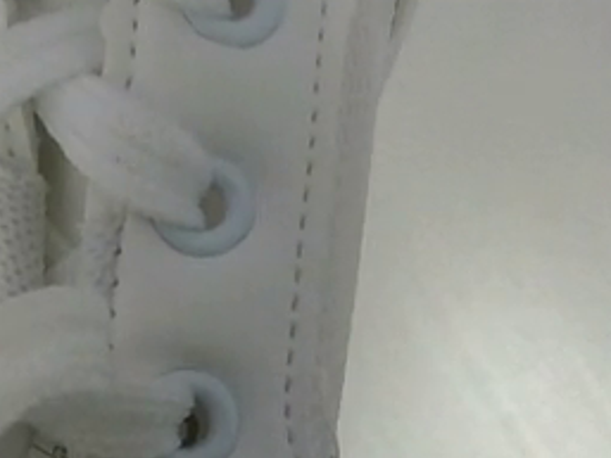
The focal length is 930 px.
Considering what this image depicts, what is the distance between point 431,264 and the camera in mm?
262

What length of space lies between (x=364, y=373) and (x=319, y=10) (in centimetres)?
18.7

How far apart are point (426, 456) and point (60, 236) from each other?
198 millimetres

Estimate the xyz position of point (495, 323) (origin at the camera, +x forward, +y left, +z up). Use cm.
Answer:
(26.2, -5.4, -2.7)

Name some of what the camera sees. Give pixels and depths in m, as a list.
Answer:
- white sneaker (134, 131): 0.082 m

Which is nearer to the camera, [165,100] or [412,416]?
[165,100]

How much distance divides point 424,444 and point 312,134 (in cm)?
19.4

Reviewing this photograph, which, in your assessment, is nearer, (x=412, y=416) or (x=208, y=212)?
(x=208, y=212)

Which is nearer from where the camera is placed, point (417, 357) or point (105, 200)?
point (105, 200)

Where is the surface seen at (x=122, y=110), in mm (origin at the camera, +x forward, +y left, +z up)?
(83, 16, 10)

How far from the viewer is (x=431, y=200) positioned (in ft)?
0.86

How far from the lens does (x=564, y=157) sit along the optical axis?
0.26 metres

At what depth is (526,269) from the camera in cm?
26.2

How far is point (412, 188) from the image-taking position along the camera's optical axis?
262 millimetres

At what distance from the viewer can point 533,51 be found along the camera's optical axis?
261 mm

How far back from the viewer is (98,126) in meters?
0.08

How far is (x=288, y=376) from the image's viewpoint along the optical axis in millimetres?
84
